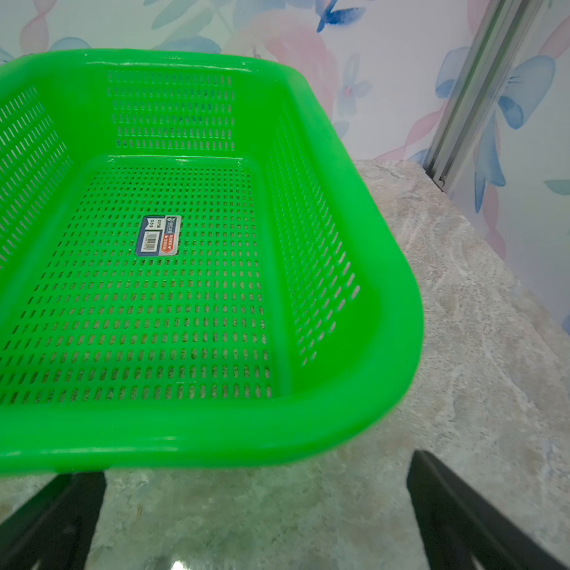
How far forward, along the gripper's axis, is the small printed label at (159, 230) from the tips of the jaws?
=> 223 mm
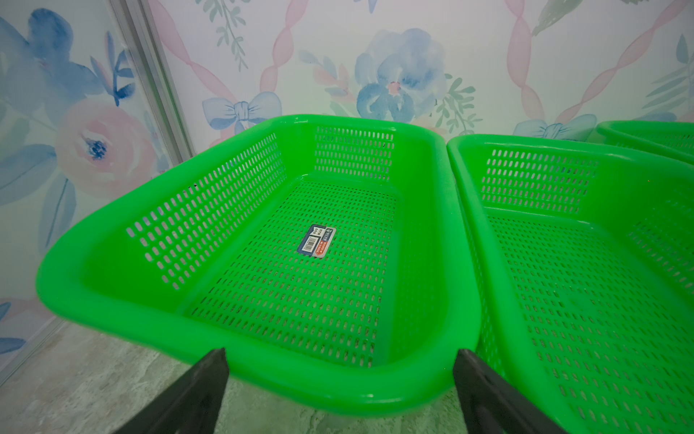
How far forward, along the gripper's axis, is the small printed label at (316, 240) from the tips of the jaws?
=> 201 mm
